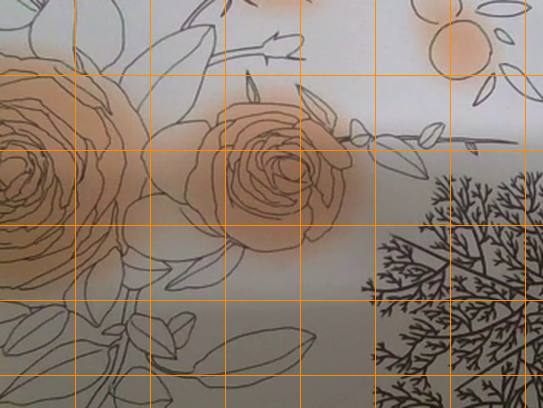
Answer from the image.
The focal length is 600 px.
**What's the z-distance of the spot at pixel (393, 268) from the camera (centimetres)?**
About 10.3 cm

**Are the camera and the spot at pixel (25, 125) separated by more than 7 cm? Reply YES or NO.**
YES

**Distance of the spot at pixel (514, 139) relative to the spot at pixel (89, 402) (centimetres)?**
About 8.6 cm

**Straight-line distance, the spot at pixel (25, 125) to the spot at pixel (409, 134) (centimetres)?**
About 6.5 cm

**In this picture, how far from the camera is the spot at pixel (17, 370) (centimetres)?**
About 9.5 cm

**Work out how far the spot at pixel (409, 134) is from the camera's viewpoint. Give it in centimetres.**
About 10.7 cm

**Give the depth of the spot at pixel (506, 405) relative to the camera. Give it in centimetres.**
About 10.2 cm

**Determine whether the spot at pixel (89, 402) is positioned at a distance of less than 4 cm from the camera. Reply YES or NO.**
NO

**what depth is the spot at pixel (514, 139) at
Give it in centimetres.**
About 10.9 cm

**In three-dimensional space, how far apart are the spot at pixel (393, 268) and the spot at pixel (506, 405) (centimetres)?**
About 3.1 cm

